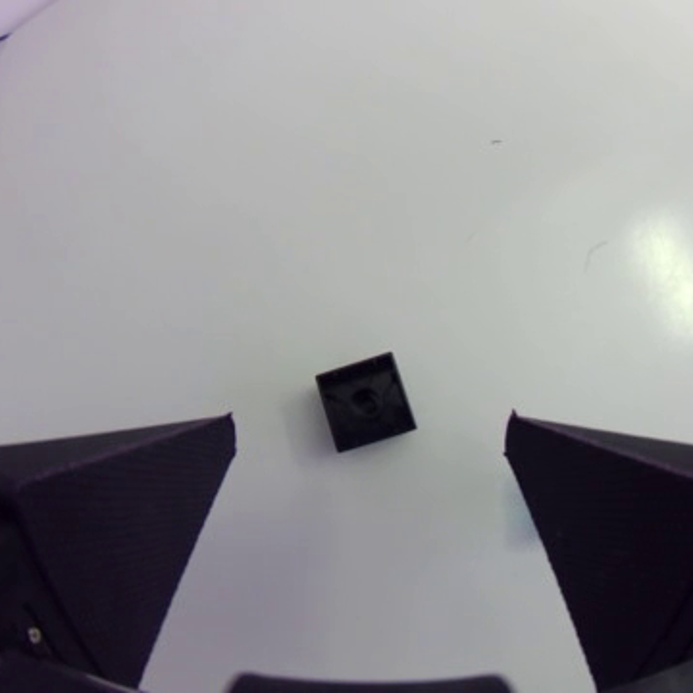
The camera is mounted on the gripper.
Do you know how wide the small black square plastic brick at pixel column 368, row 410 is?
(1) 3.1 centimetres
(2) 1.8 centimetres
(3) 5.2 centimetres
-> 1
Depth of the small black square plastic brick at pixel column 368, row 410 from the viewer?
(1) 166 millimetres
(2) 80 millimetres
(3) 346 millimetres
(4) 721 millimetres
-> 1
